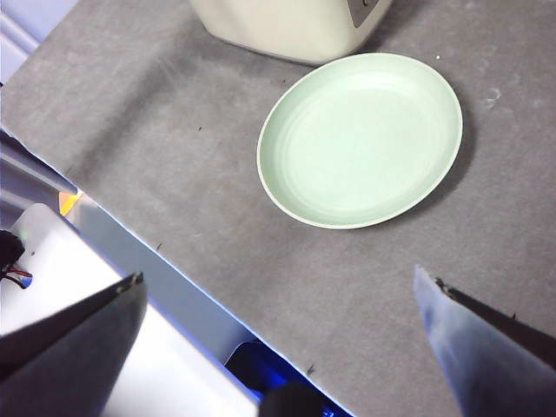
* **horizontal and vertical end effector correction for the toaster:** right by 3 cm, up by 9 cm
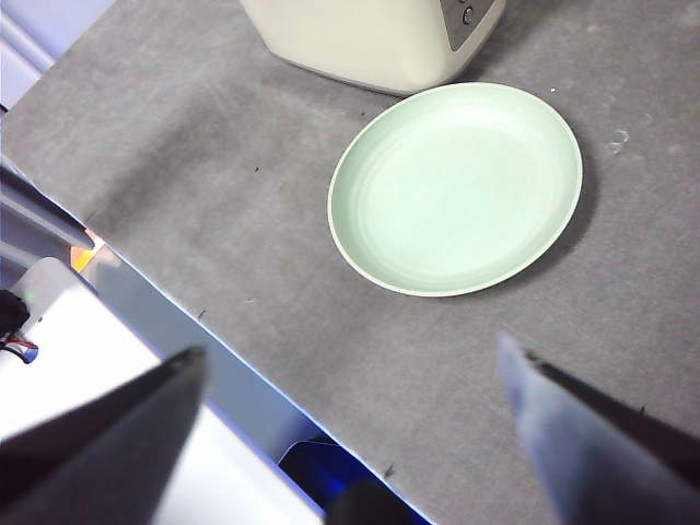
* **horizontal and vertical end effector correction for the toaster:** right by 3 cm, up by 9 cm
